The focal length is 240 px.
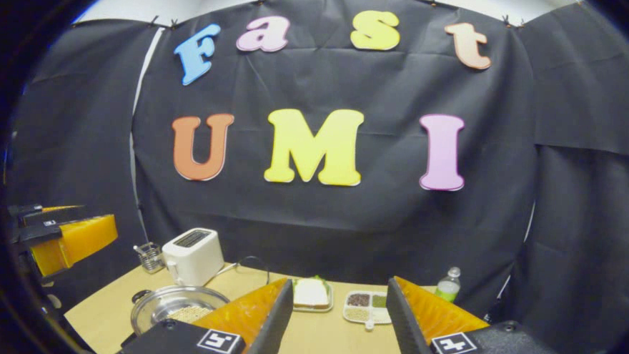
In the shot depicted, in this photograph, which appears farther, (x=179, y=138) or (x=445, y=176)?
(x=179, y=138)

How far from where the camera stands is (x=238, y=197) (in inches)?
34.77

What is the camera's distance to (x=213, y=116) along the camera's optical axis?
0.87 metres

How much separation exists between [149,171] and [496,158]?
140.3 cm

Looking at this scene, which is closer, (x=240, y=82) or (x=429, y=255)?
(x=429, y=255)

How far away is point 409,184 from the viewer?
753mm

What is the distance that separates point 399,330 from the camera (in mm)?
90

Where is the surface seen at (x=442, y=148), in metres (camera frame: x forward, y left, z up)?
(0.710, -0.444, 0.122)

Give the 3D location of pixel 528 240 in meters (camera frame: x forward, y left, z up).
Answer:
(0.576, -0.840, -0.269)

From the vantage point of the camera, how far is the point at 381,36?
2.396ft

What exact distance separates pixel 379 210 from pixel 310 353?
57.6 cm

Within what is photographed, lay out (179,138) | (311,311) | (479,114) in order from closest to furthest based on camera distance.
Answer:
(311,311) → (479,114) → (179,138)

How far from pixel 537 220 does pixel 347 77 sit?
37.99 inches

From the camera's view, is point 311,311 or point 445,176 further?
point 445,176

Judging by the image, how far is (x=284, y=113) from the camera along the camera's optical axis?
0.85 meters

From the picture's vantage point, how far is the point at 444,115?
0.70 metres

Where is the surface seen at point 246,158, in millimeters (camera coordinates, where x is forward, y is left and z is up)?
(875, 269, 85)

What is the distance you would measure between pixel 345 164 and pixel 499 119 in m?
0.64

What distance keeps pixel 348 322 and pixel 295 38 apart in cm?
117.9

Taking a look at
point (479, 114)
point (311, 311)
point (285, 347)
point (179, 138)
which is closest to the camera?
point (285, 347)

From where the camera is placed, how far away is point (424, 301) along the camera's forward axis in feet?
0.31

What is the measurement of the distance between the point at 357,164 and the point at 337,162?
0.07 m

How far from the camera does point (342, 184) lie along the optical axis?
81.4 centimetres
